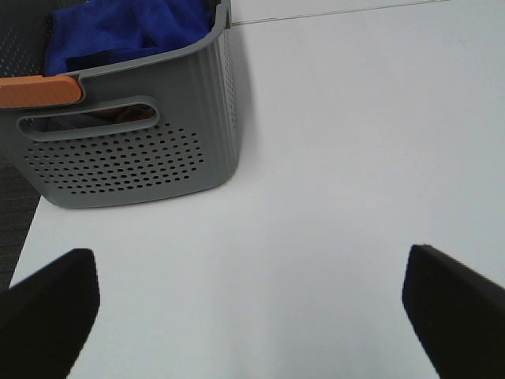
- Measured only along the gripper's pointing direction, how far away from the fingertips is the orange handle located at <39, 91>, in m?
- About 0.204 meters along the axis.
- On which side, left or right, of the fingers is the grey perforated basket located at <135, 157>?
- Easy: left.
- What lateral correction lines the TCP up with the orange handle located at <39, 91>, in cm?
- 15.9 centimeters left or so.
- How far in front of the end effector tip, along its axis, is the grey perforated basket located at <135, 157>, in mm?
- 262 millimeters along the approach axis.
